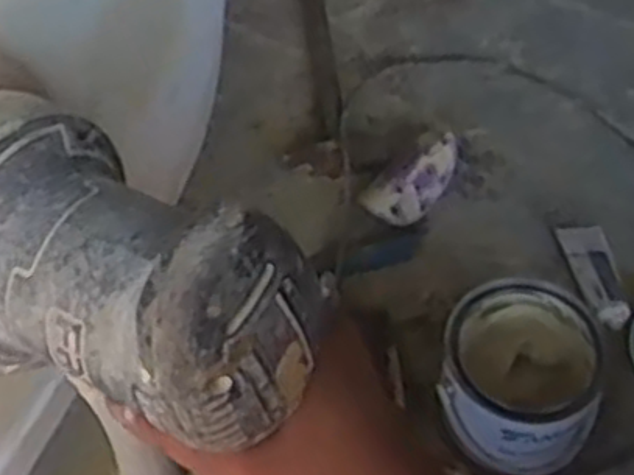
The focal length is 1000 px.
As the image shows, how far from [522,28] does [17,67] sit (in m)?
1.00

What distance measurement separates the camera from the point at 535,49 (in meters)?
1.31

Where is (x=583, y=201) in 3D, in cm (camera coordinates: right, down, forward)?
(31.4, -4.2, 117.5)

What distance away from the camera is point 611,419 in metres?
1.02

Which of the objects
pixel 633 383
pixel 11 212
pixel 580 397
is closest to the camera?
pixel 11 212

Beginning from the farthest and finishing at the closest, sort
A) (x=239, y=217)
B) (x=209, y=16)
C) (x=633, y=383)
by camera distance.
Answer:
(x=633, y=383) → (x=209, y=16) → (x=239, y=217)

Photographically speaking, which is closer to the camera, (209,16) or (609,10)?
(209,16)

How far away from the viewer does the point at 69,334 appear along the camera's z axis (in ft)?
1.16

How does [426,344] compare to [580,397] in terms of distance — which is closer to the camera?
[580,397]

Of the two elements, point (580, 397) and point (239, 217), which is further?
point (580, 397)

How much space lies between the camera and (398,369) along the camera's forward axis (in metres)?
1.06

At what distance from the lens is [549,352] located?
3.279 feet

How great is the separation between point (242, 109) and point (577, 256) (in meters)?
0.46

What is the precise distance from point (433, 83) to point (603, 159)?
0.24 meters

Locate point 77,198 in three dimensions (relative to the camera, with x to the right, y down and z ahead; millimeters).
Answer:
(-89, -14, 371)

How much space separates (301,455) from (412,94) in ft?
3.11

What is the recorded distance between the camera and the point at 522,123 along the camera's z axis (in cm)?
124.2

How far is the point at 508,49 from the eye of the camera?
131.7 centimetres

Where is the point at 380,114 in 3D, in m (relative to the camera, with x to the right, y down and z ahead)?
(0.082, -0.157, 1.274)

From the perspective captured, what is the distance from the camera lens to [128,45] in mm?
524

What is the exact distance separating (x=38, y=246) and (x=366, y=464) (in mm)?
152

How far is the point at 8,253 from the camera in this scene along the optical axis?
36.3 cm

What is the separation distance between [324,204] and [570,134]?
31.5 centimetres
